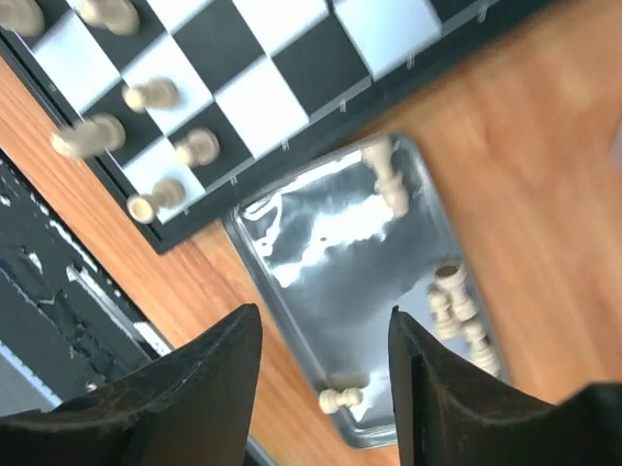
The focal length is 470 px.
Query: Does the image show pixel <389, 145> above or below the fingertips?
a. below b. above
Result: b
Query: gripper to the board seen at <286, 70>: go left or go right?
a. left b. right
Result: a
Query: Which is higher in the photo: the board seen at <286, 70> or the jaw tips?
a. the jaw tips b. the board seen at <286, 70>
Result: b
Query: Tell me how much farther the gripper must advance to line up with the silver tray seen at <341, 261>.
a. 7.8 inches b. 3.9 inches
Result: b
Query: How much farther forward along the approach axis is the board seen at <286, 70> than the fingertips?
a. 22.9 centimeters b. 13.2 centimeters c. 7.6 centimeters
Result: b
